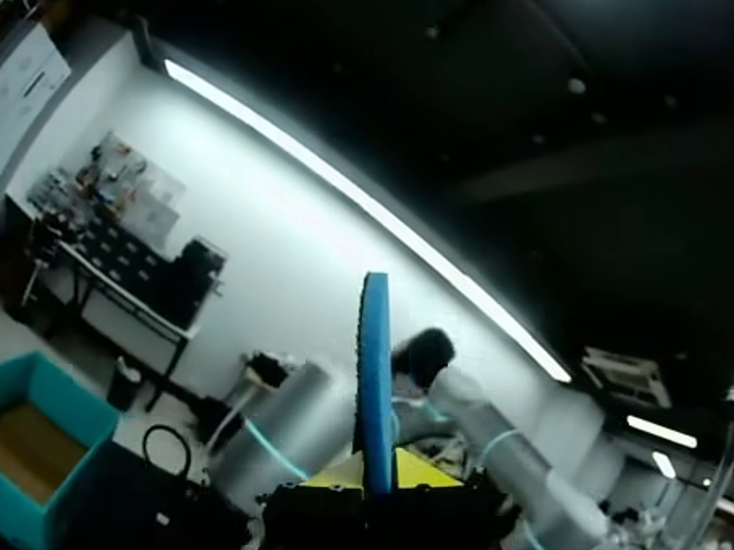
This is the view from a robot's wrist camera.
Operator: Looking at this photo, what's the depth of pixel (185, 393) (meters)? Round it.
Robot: About 2.7 metres from the camera.
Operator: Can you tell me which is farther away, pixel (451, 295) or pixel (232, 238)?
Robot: That's pixel (451, 295).
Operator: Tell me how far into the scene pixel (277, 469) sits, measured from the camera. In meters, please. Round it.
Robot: Roughly 0.3 metres.
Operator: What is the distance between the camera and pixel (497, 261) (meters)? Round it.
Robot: Close to 3.6 metres.
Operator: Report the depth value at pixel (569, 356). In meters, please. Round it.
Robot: It's about 3.8 metres away.
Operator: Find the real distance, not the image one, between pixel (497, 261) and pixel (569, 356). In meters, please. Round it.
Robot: approx 1.7 metres
